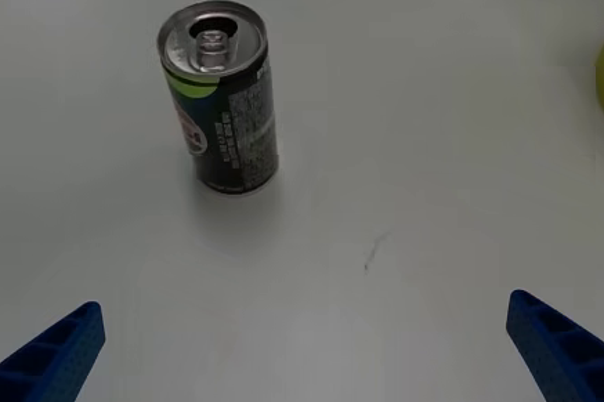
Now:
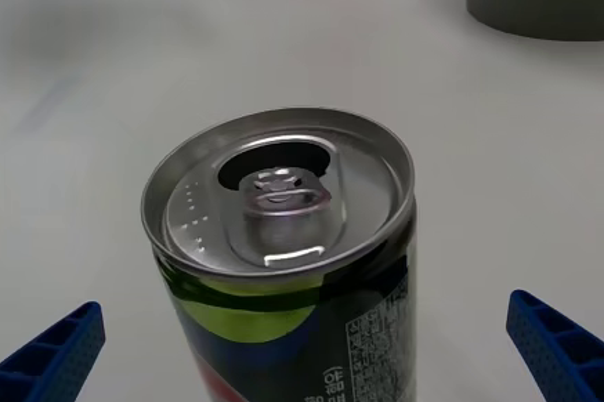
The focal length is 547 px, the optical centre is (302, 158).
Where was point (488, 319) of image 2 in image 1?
[336, 115]
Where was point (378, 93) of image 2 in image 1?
out of view
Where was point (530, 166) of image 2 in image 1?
[403, 30]
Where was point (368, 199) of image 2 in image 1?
[244, 50]
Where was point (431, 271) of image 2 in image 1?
[315, 86]
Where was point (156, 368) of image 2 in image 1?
[156, 116]
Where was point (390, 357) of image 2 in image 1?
[250, 112]
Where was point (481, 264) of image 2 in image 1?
[345, 86]
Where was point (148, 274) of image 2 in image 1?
[153, 65]
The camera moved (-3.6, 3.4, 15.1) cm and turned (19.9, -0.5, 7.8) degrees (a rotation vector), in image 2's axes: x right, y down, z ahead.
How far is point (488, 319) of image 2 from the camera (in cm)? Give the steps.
In image 1: (336, 115)
Lens distortion: small
Corrected for the turn = (336, 115) rotated by (-19.9, 0.5, -7.8) degrees = (349, 303)
Disparity in x = 349 - 488 = -139 px
Pixels from centre = 349 - 302 = 47 px
Depth = (focal length * move right - pixels from centre * move ahead) / disparity = (547 * (-3.6) - 47 * 15.1) / (-139) = (-1969.2 - 709.7) / (-139) = -2678.9 / (-139) = 19.3 cm
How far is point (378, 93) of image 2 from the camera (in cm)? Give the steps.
In image 1: out of view, so can't triangulate
Depth by eye ~ 33.6 cm
